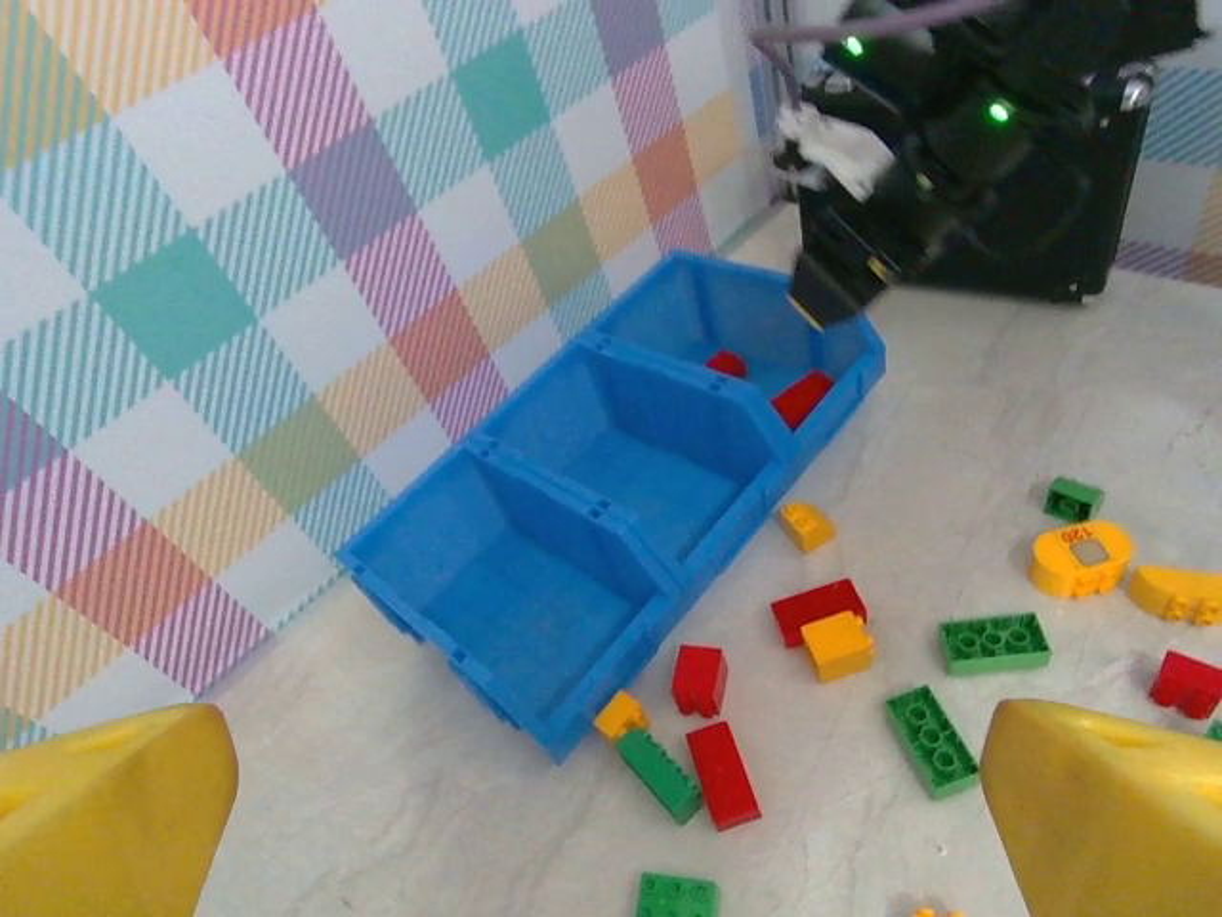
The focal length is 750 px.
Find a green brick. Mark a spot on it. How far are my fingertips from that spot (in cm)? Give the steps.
Where the fingertips would meet: at (606, 745), depth ≈ 9.3 cm
Green brick: at (944, 763), depth ≈ 47.1 cm
Forward = object depth − fingertip depth = 47.1 − 9.3 = 37.8 cm
Right of the fingertips ≈ 21.7 cm
Down from the fingertips ≈ 15.6 cm
Total distance = √(forward² + right² + down²) = √(37.8² + 21.7² + 15.6²) = 46.3 cm
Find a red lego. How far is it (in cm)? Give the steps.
Pixel: (697, 686)
Edges: (694, 711), (704, 647)
Span in the image = √((704 − 694)² + (711 − 647)²) = 65 px
Physical span ≈ 4.6 cm
Depth = focal length × physical span ÷ span in the image = 750 × 4.6 ÷ 65 = 53.1 cm
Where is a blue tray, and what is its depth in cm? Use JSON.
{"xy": [554, 545], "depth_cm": 67.3}
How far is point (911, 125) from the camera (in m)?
0.428
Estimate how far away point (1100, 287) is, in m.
0.699
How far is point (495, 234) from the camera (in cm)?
76.0
